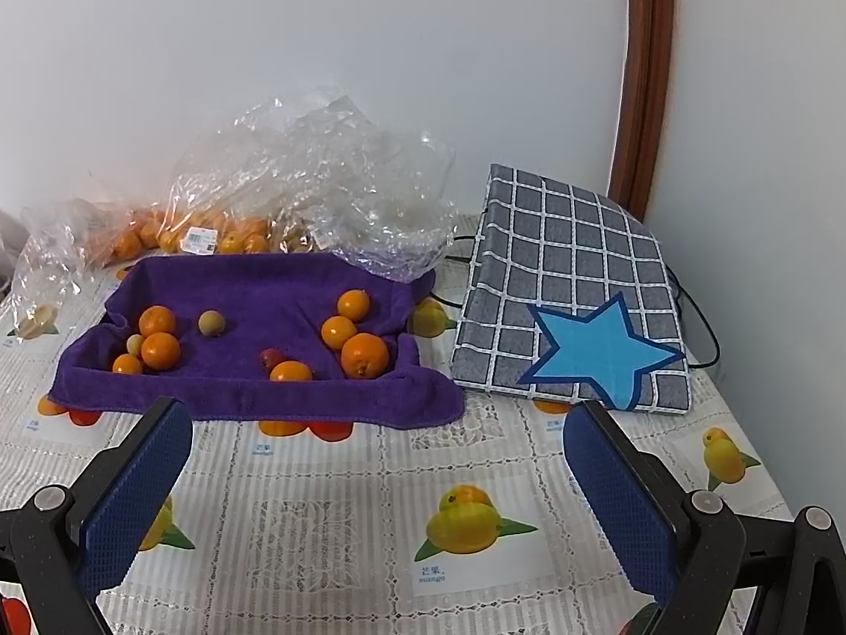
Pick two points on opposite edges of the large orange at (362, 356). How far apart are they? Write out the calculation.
True size ≈ 4.3 cm
Edge pixels: (340, 356), (388, 356)
Size in the image = 388 − 340 = 48 px
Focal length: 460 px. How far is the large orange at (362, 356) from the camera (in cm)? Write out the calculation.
Depth = focal length × true size / size in the image = 460 × 4.3 / 48 = 41.2 cm
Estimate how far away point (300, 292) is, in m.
0.53
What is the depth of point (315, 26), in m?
0.56
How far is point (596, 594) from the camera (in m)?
0.23
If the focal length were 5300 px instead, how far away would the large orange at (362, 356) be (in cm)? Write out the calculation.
Depth = focal length × true size / size in the image = 5300 × 4.3 / 48 = 474.8 cm
